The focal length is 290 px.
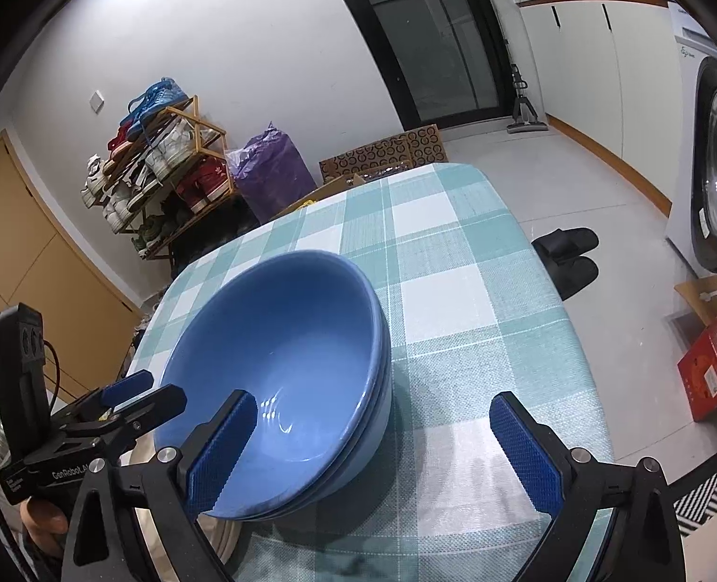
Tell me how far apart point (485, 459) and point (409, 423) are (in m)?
0.061

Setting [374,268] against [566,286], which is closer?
[374,268]

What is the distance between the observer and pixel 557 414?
0.143m

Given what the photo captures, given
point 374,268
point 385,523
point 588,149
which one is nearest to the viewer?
point 385,523

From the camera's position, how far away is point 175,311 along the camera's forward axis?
0.489 metres

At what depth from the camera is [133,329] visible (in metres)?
1.720

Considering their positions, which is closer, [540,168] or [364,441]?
[364,441]

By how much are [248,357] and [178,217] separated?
110.2 centimetres

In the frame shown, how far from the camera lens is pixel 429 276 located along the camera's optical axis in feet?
0.899

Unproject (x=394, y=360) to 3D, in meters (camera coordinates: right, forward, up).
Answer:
(0.029, 0.227, -0.056)

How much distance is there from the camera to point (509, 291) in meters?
0.224

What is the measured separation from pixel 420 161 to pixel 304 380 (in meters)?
1.041

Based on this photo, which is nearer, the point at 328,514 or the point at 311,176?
the point at 328,514

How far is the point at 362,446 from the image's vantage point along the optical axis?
4.31 inches

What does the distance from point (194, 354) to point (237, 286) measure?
0.063 meters

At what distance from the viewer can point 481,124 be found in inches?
58.44

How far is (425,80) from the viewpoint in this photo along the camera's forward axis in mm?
1350

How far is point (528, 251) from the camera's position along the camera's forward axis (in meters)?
0.243

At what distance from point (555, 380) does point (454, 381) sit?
7.5 centimetres

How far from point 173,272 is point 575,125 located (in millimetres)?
2258

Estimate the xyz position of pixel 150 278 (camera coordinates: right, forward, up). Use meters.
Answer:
(-1.483, 1.680, 0.124)

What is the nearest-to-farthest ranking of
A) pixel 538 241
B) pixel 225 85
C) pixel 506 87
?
pixel 538 241 < pixel 225 85 < pixel 506 87

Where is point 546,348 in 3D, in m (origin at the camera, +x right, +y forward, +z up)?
(0.137, 0.177, -0.040)
